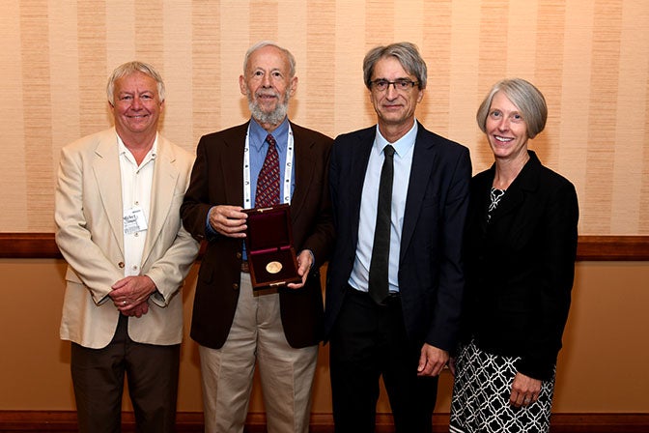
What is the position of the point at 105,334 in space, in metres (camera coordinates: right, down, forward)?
(-0.97, 0.52, 2.75)

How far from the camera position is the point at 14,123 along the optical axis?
3.66 meters

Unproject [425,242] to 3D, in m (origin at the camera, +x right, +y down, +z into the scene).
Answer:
(0.40, 0.10, 2.48)

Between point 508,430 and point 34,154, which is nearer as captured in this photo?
point 508,430

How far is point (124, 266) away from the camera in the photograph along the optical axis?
9.05 feet

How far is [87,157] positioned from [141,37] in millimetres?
1136

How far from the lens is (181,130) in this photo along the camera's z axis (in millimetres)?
3711

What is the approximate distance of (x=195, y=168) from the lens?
9.09 feet

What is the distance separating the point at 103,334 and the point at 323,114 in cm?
177

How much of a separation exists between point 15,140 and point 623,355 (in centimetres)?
390

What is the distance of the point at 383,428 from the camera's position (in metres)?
3.86

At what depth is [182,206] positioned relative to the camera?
2812 mm

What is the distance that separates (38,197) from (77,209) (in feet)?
3.71

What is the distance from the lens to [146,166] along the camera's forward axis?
2.83 m

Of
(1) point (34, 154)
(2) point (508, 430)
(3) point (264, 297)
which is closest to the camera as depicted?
(2) point (508, 430)

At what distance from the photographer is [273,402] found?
2.81 m

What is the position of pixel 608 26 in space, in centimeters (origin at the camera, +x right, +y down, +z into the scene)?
(167, -111, 364)

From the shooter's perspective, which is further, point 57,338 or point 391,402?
point 57,338

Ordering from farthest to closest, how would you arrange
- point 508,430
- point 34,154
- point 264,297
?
point 34,154 > point 264,297 > point 508,430

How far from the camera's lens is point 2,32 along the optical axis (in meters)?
3.60

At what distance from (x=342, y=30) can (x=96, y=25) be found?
4.69ft

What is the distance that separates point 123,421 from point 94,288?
1492 mm
